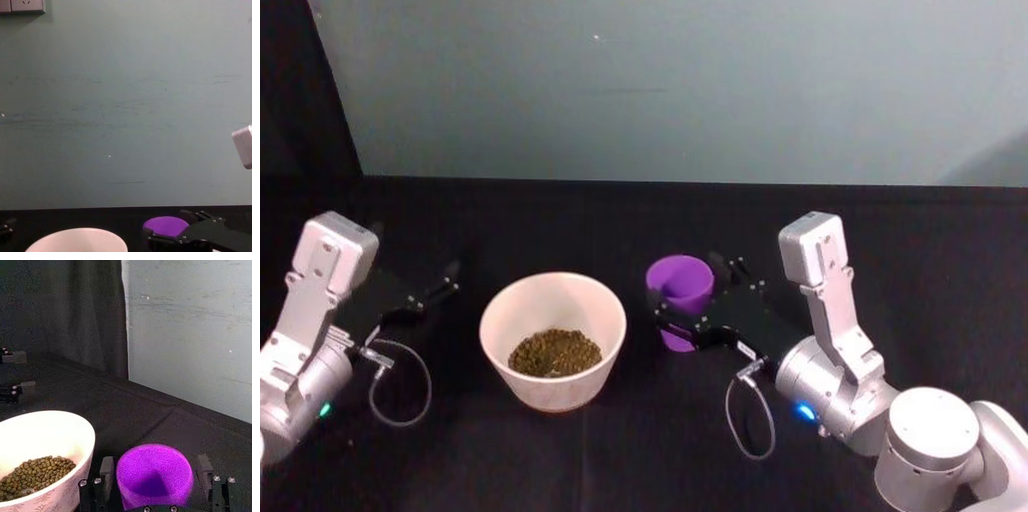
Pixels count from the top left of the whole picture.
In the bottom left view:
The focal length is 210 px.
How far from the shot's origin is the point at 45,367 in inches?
25.61

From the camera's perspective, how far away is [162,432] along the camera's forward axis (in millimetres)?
350

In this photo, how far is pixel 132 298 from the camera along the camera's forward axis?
807mm

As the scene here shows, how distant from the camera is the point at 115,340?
0.843m

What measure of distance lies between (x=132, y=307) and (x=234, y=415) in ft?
1.824

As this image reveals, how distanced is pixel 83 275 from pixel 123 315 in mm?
195

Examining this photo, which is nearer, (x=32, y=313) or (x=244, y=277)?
(x=244, y=277)

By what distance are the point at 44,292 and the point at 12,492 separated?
2.197 ft

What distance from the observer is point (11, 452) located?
0.863 ft

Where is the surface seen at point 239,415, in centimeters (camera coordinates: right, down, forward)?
(38.2, 10.1, 67.0)

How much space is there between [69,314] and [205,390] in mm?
573

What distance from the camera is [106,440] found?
33.9 cm

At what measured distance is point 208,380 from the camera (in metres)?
0.702

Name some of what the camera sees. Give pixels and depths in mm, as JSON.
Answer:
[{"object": "dark curtain", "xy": [52, 312], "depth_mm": 761}, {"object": "pale bowl", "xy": [36, 414], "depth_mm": 272}]

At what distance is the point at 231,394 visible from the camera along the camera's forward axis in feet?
2.177

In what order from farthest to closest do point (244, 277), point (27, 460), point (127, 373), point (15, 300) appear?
point (127, 373), point (15, 300), point (244, 277), point (27, 460)

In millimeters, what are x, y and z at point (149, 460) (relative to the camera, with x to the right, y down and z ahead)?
(24, 74, 201)

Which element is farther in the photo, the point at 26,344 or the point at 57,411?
the point at 26,344
